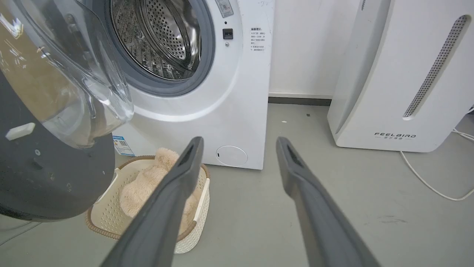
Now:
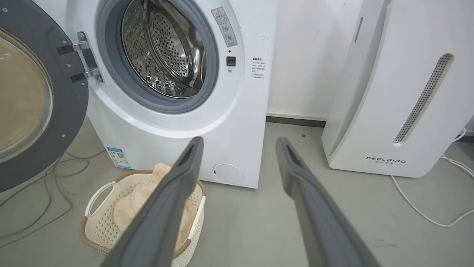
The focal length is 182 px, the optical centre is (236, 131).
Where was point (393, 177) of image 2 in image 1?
[402, 152]
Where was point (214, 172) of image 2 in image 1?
[218, 155]
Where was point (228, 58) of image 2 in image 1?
[224, 30]
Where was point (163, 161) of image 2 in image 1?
[165, 145]
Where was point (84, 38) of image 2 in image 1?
[73, 21]
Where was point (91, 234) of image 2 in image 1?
[97, 221]
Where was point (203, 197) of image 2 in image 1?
[207, 179]
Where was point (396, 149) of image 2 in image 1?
[406, 123]
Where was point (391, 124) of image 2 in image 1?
[401, 97]
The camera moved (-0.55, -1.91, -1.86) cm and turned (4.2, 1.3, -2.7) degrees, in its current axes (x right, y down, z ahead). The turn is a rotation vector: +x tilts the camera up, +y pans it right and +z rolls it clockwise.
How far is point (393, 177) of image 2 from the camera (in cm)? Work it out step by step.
Match in image 1: (402, 152)
Lens distortion: too large to triangulate
Depth ≈ 73.8 cm
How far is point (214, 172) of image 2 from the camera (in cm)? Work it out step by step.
Match in image 1: (218, 155)
Lens distortion: small
Without the rotation = (218, 155) rotated by (-4.2, -1.3, 2.7) degrees = (212, 168)
Disparity in y = 168 - 172 = -4 px, too small to triangulate
Depth ≈ 66.1 cm
